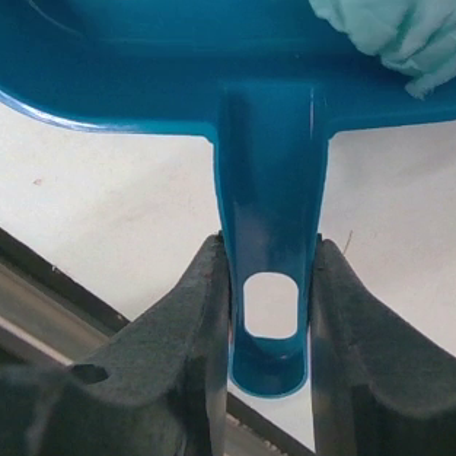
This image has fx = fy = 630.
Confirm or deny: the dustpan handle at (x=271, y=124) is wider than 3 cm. no
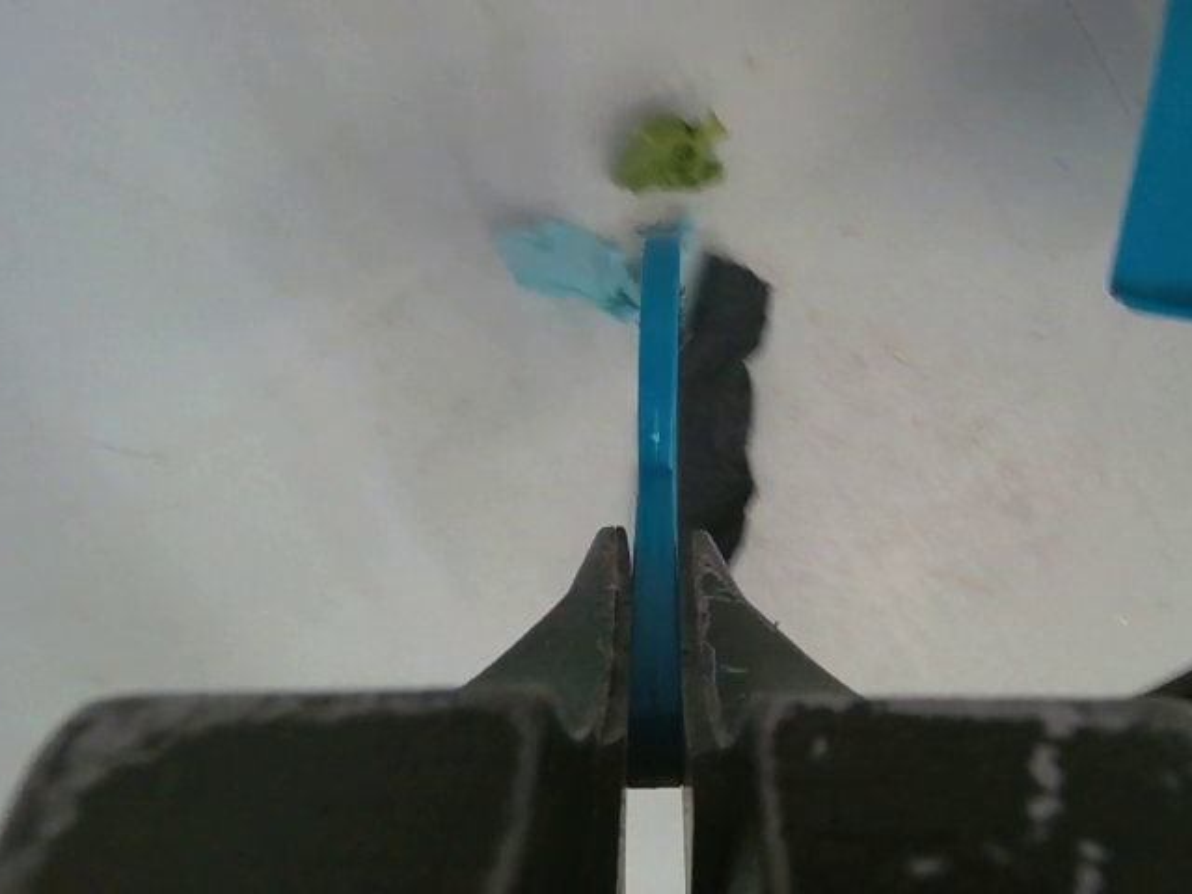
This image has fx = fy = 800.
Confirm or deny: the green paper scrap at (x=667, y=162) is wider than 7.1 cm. no
